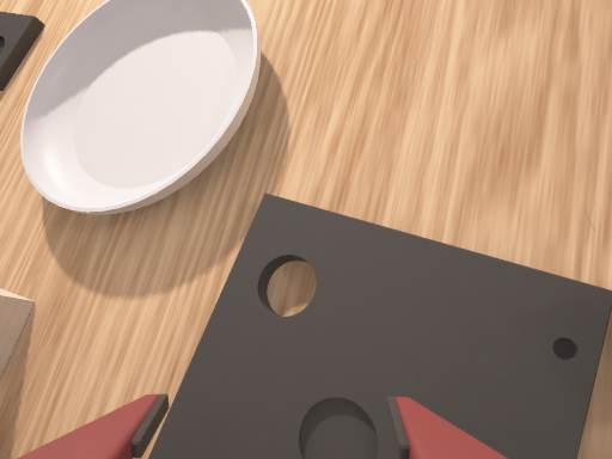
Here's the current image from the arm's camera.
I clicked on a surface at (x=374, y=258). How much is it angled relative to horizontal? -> 0°
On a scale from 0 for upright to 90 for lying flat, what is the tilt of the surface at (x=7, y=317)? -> 0°
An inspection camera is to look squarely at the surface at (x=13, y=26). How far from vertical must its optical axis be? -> 0°
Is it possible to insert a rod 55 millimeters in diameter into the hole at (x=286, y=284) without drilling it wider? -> no
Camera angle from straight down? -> 26°
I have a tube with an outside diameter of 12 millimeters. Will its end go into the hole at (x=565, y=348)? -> no
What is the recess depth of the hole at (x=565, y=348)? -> 3 millimeters
